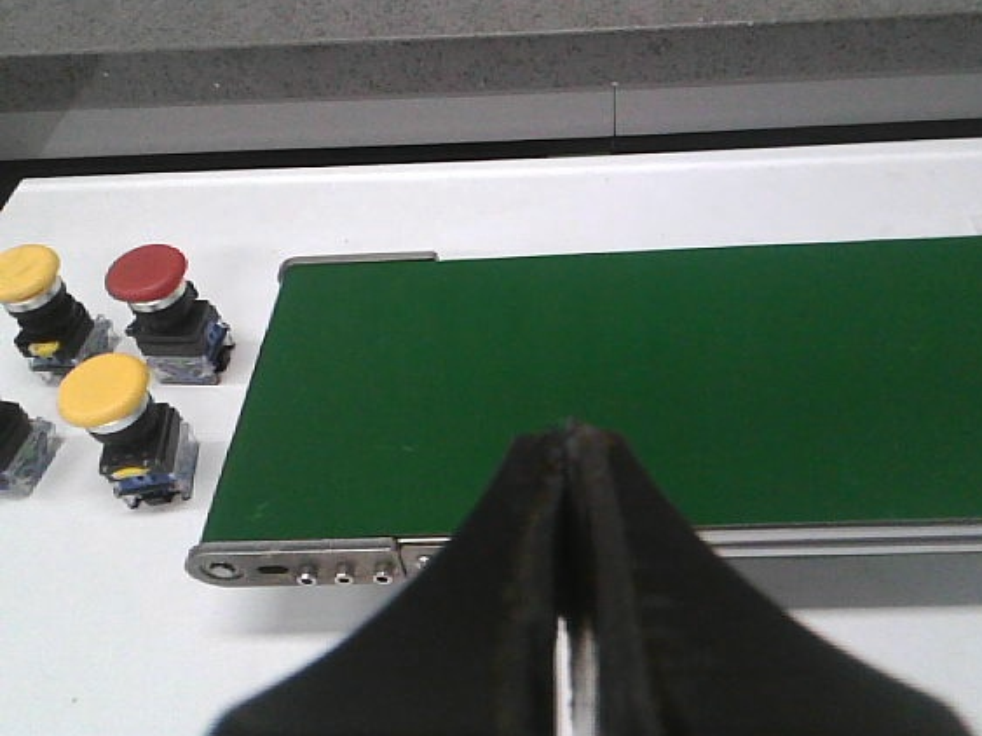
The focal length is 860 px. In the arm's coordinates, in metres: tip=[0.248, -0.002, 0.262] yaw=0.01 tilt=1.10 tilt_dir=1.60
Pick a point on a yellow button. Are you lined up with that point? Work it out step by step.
Yellow button: pixel (102, 391)
Going straight down, the gripper lands: below the image
Error right in the image ~ -0.195 m
Error up in the image ~ 0.164 m
Image right, in the arm's axes = (cos(yaw), sin(yaw)) = (cos(0.01), sin(0.01)) = (1.000, 0.010)
Image up, in the arm's axes = (-sin(yaw), cos(yaw)) = (-0.010, 1.000)
Move = error right * image right + error up * image up = -0.195 * (1.000, 0.010) + 0.164 * (-0.010, 1.000) = (-0.197, 0.162) m
Goal = tip + move = (0.248, -0.002) + (-0.197, 0.162) = (0.051, 0.160) m
Distance to move = sqrt((-0.197)**2 + 0.162**2) = 0.255 m
Lined up (within 0.02 m)? 0.255 >= 0.02, so no
